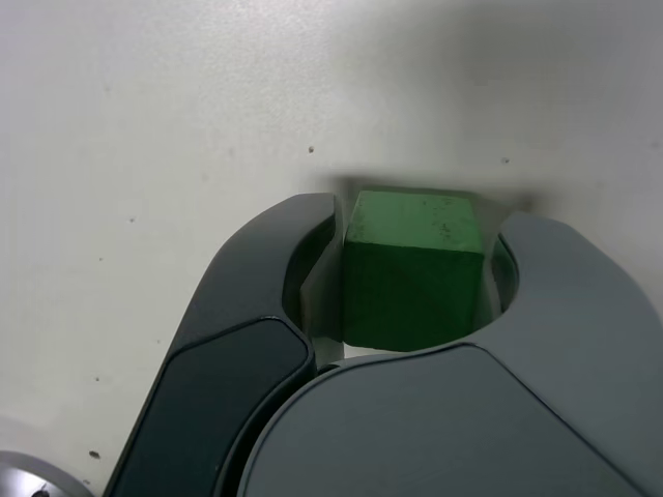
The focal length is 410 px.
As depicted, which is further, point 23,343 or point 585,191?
point 23,343

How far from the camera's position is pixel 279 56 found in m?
0.141

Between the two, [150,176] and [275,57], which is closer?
[275,57]

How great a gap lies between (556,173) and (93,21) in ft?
0.579

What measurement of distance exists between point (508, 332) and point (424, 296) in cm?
4.8

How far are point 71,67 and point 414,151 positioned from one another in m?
0.137

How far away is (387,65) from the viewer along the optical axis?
0.446 ft

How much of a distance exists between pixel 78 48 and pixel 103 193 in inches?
2.36

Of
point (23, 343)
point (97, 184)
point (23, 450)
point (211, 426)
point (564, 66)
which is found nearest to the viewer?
point (211, 426)

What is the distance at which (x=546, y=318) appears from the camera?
70 mm

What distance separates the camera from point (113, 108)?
0.162 m

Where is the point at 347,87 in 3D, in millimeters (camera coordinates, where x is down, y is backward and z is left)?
(-57, -142, -7)

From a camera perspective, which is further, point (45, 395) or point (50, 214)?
point (45, 395)

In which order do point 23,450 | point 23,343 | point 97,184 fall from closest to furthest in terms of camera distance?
point 97,184
point 23,343
point 23,450

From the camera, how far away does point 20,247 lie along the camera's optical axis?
0.211 m

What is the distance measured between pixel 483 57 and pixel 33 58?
16.9 cm

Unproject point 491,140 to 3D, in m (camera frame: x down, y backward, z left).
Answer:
(-0.038, -0.141, -0.057)

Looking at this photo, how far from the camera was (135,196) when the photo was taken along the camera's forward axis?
0.181m

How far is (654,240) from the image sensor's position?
5.81 inches

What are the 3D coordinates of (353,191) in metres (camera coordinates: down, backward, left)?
(-0.023, -0.160, -0.010)

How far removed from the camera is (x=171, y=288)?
8.02 inches

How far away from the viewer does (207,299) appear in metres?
0.083

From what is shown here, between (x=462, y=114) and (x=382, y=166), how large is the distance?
0.108 ft
